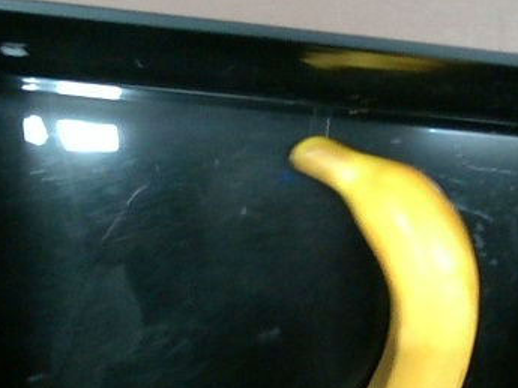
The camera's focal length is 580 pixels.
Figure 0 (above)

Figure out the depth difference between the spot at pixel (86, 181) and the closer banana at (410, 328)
0.043 m.
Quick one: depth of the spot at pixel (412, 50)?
0.157 m.
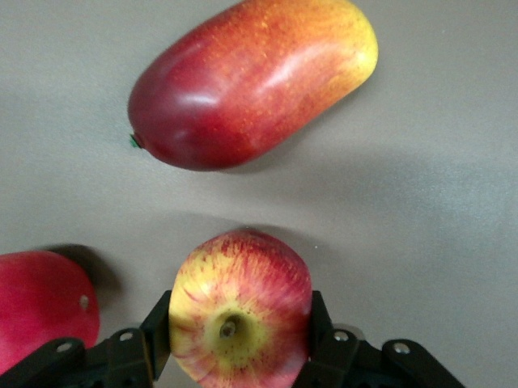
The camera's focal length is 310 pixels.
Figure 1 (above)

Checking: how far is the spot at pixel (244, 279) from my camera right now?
0.126 m.
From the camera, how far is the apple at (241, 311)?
0.127 m.
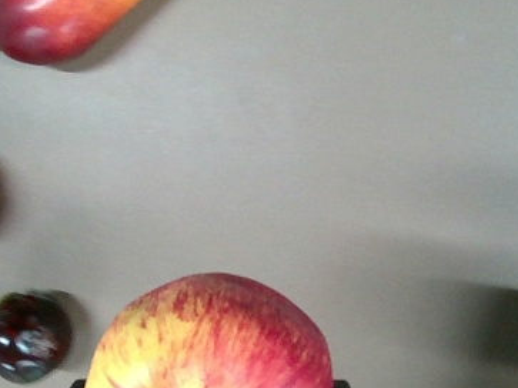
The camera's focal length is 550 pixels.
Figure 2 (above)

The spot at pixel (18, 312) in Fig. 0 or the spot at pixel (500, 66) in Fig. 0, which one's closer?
The spot at pixel (500, 66) in Fig. 0.
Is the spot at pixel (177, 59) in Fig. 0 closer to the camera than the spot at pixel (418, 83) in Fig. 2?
Yes.
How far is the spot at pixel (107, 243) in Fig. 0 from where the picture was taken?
0.271 m.
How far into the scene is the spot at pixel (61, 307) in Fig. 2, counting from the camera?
0.393 m.
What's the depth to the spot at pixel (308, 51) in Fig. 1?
0.129 m.
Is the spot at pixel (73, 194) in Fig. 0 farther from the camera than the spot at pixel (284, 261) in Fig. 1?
Yes.
